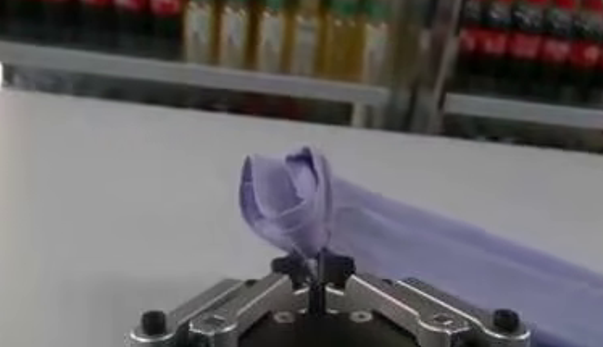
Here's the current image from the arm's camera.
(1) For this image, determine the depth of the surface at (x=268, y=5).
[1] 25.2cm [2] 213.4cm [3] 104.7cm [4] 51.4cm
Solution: [3]
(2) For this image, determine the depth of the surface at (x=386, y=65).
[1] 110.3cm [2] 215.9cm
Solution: [1]
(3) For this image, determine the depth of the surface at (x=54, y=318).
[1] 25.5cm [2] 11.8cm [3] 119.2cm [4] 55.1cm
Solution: [1]
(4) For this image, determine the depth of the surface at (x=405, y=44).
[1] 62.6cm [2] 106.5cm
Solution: [2]
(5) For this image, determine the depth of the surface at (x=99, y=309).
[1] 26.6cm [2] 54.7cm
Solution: [1]
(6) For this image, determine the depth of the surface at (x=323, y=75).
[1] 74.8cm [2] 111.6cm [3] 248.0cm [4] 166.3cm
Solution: [2]
